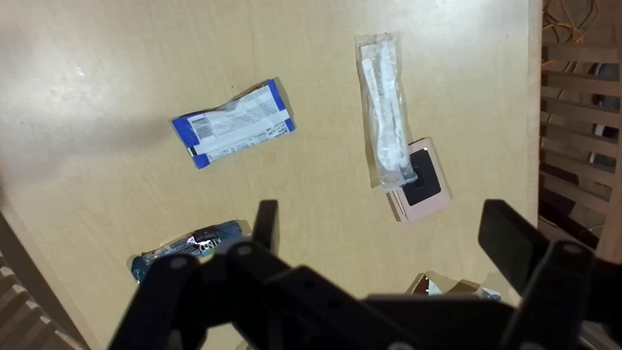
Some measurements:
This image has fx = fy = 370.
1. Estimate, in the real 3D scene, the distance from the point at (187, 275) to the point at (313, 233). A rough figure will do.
My estimate is 18 inches.
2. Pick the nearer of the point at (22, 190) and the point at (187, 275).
Looks like the point at (187, 275).
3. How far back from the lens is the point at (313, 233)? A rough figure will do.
The camera is 22 inches from the point at (313, 233).
